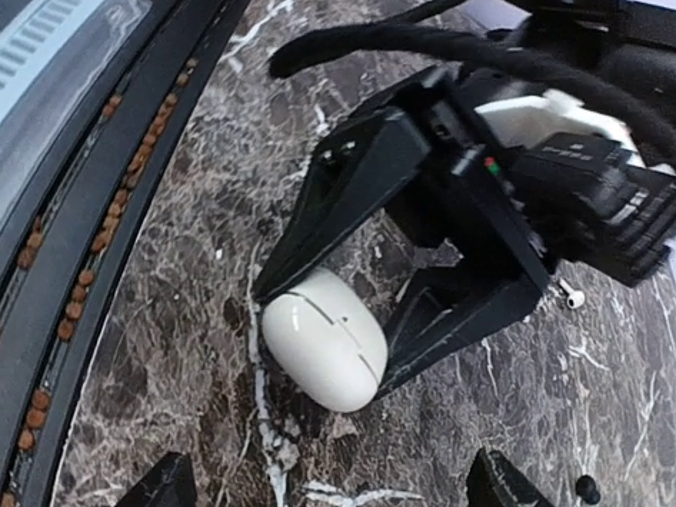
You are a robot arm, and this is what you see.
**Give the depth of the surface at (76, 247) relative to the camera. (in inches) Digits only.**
7.9

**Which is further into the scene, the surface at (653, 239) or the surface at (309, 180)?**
surface at (309, 180)

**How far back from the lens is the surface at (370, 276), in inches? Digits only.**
11.5

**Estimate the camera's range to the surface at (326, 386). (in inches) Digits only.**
6.5

